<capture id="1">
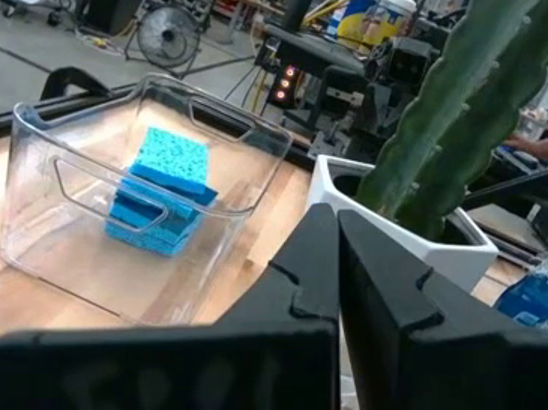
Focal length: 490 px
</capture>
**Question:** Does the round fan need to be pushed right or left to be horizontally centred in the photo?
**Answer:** right

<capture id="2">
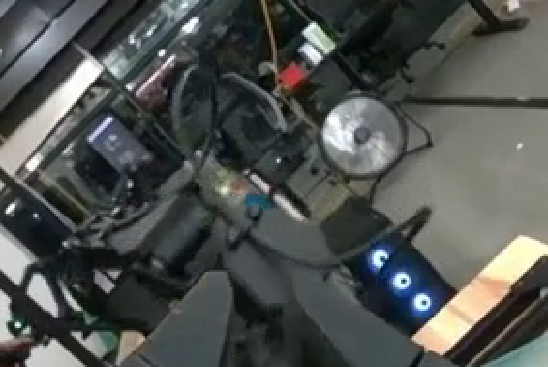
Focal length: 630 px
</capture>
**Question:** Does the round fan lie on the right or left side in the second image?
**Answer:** right

